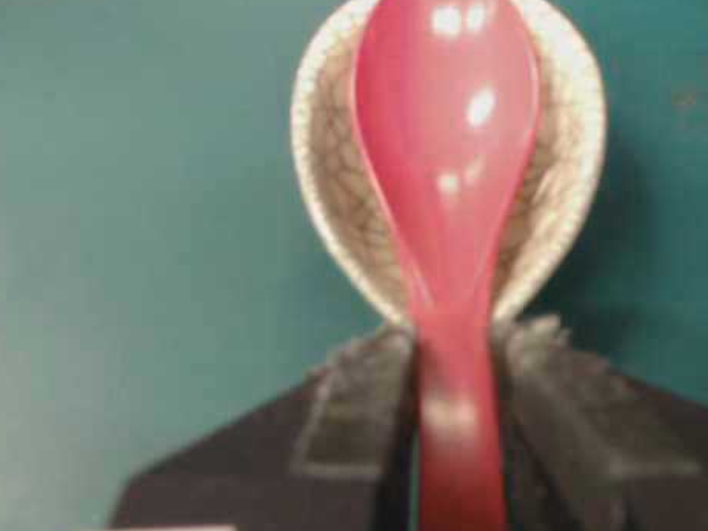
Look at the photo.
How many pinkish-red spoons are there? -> There is one pinkish-red spoon.
depth from camera for the spoon at pixel (447, 134) -> About 0.20 metres from the camera.
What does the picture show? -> A dark gripper holds a shiny pinkish-red spoon over a cream, crackle-patterned dish on a teal surface.
Could you tell me how far apart the speckled dish at pixel (325, 134) and point (202, 417) really are? -> It's about 0.06 metres.
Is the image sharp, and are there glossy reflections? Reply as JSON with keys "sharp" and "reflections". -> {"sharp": false, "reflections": true}
Can you tell how far the speckled dish at pixel (325, 134) is from the camera? -> Somewhere near 0.21 metres.
